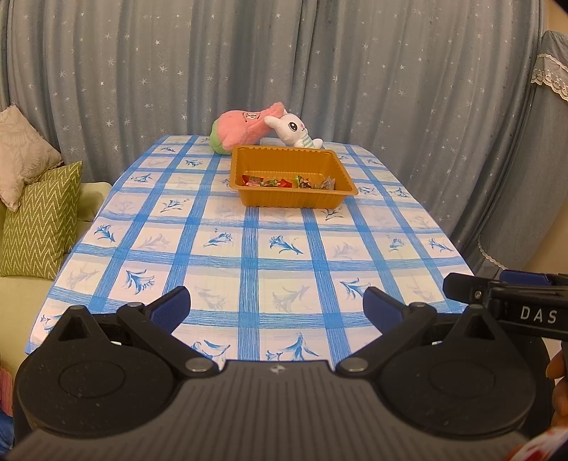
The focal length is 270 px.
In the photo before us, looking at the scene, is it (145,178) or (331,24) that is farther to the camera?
(331,24)

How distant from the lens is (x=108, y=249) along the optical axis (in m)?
0.406

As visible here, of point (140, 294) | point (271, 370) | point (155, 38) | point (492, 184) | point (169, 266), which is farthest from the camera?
point (492, 184)

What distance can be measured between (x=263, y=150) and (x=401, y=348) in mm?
640

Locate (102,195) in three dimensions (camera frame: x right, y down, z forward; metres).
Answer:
(-0.707, -0.118, 0.901)

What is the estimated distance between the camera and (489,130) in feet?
2.972

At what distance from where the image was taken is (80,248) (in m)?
0.395

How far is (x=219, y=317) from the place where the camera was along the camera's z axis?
1.109 feet

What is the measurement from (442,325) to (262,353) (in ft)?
0.877

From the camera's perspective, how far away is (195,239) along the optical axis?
0.460 metres

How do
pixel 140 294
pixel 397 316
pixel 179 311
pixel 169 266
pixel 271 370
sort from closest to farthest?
pixel 271 370, pixel 397 316, pixel 179 311, pixel 140 294, pixel 169 266

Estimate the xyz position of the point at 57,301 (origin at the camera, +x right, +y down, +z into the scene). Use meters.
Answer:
(-0.346, 0.122, 0.296)

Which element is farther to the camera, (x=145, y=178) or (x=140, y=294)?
(x=145, y=178)

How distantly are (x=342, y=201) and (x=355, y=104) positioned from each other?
563mm

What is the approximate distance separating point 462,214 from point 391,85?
2.704 feet

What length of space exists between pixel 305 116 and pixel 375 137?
32.5 cm

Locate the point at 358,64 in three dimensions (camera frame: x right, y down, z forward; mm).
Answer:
(315, -619, 853)

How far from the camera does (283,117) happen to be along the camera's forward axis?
0.726 metres

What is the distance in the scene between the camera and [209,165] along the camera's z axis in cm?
70.5

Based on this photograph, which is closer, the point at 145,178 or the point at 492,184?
the point at 145,178

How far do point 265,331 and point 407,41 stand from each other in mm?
1089

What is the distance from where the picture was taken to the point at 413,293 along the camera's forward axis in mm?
397

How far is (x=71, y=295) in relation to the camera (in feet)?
1.024
